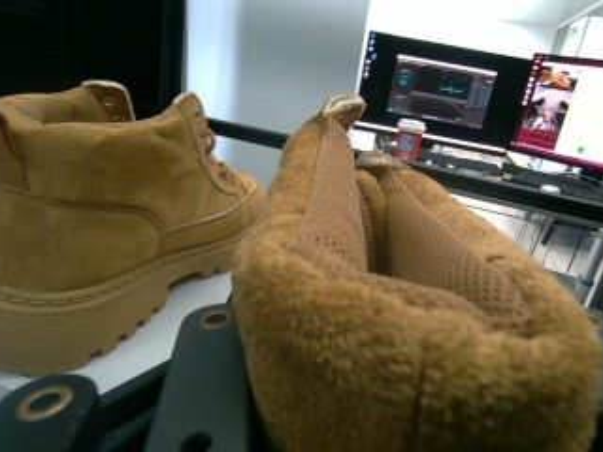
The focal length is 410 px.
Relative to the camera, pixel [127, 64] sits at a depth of 1.38 m.
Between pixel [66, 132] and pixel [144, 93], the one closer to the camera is pixel [66, 132].
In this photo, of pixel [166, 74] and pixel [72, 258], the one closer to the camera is pixel [72, 258].
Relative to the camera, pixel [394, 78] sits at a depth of 1.50 m.
